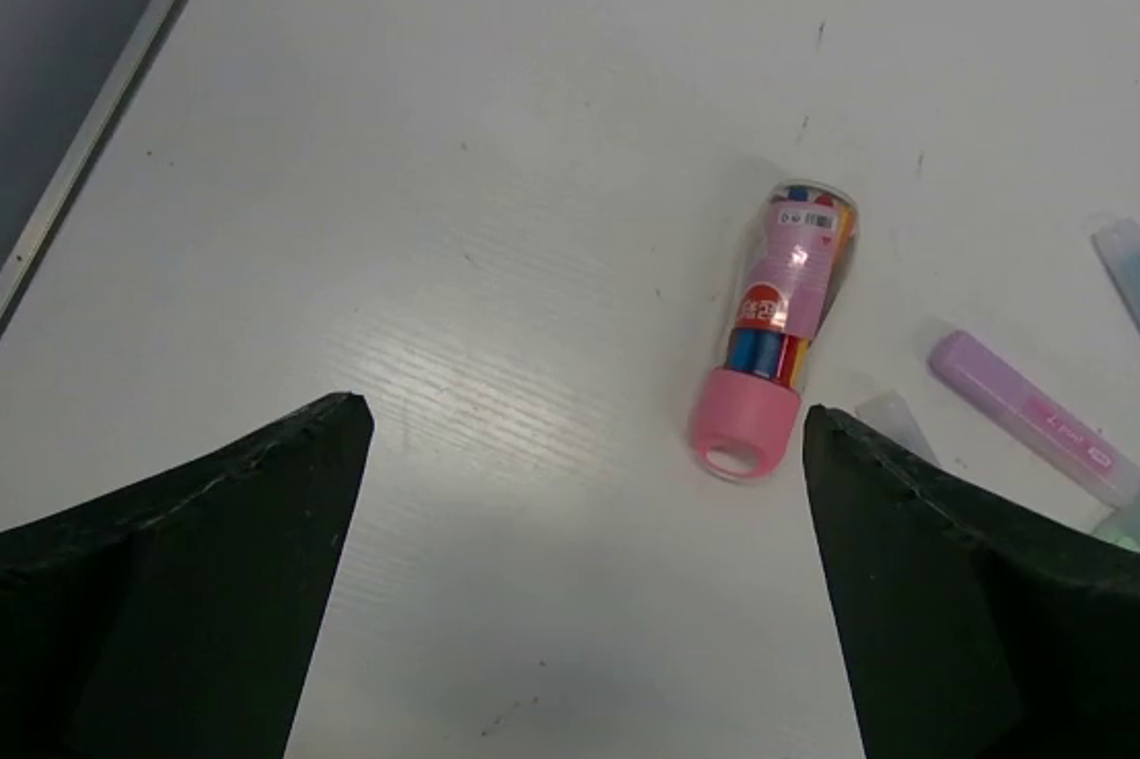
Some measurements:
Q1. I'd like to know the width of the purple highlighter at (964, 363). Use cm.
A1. 2.4

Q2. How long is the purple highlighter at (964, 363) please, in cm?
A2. 12.1

